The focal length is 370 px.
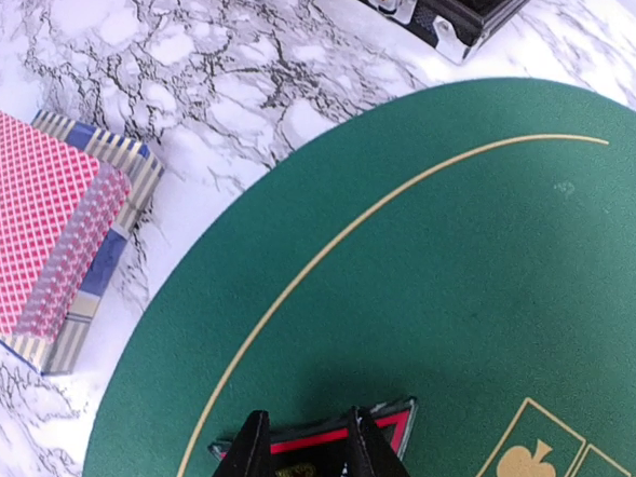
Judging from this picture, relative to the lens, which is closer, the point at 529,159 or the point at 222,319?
the point at 222,319

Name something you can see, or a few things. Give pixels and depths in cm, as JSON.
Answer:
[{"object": "red-backed deck", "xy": [23, 230], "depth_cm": 9.1}]

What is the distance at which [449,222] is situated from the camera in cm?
13.7

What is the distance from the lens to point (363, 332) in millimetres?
124

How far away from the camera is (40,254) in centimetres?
9.0

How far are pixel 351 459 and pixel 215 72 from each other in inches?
6.28

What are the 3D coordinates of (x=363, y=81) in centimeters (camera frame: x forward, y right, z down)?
(15.6, 2.1, -7.0)

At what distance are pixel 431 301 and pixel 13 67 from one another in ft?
0.841

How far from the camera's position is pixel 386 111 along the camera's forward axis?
15.0cm

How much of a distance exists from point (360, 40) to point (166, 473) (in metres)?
0.202

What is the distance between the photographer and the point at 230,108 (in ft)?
0.485

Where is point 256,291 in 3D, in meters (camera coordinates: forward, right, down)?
(0.125, -0.021, 0.018)

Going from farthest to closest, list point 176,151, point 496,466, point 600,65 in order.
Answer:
point 600,65, point 176,151, point 496,466

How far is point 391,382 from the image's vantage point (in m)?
0.119

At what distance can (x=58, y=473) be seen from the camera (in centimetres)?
10.0

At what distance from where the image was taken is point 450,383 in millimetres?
120

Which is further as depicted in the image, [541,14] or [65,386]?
[541,14]

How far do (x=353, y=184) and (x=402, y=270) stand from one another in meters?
0.037
